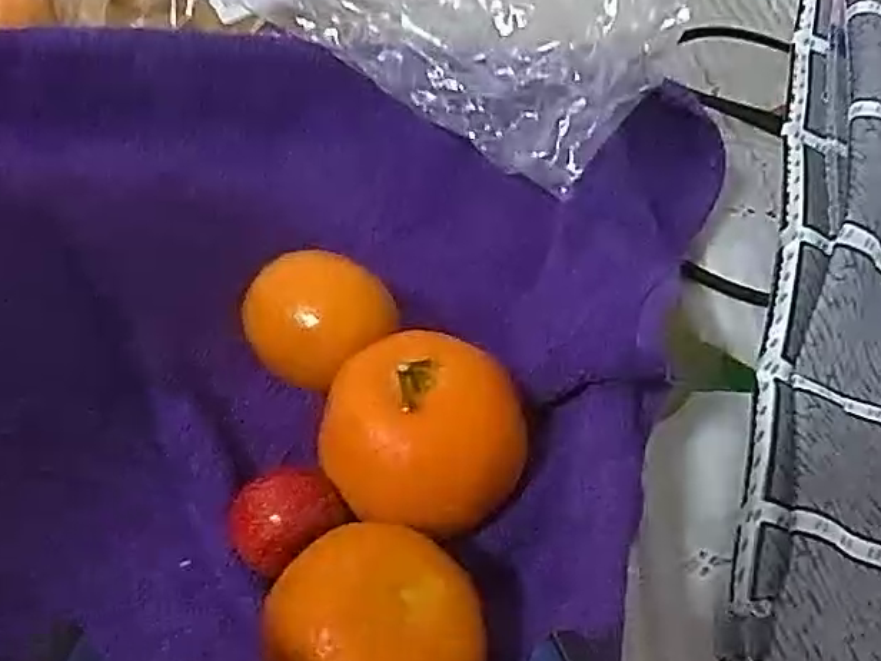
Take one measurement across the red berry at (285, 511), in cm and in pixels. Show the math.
Physical size ≈ 2.3 cm
Edge pixels: (235, 552), (327, 479)
Size in the image = sqrt((327 - 235)^2 + (552 - 479)^2) = 117 px
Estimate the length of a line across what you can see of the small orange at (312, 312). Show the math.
Physical size ≈ 3.2 cm
Edge pixels: (258, 360), (364, 268)
Size in the image = sqrt((364 - 258)^2 + (360 - 268)^2) = 140 px
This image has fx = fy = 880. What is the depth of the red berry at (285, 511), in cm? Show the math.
Depth = focal length * physical size / size in the image = 880 * 2.3 / 117 = 17.3 cm
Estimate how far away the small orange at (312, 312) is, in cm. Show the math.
Depth = focal length * physical size / size in the image = 880 * 3.2 / 140 = 20.1 cm
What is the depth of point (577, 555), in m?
0.154
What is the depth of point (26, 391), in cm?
21.1
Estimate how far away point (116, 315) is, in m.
0.223
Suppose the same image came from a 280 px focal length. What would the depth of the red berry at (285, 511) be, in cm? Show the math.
Depth = focal length * physical size / size in the image = 280 * 2.3 / 117 = 5.5 cm
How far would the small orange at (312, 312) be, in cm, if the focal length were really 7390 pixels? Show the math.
Depth = focal length * physical size / size in the image = 7390 * 3.2 / 140 = 168.9 cm
